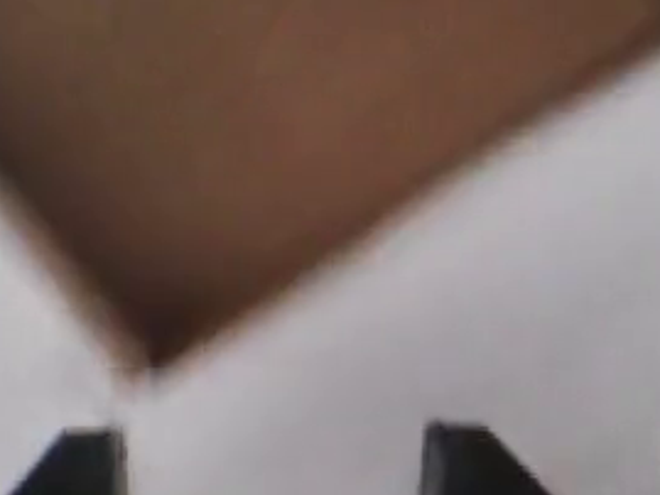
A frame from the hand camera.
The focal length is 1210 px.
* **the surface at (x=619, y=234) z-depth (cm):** 27
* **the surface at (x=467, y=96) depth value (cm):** 27
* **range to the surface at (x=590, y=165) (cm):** 27
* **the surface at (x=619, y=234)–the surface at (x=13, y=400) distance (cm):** 13
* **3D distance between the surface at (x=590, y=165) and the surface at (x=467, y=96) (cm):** 3
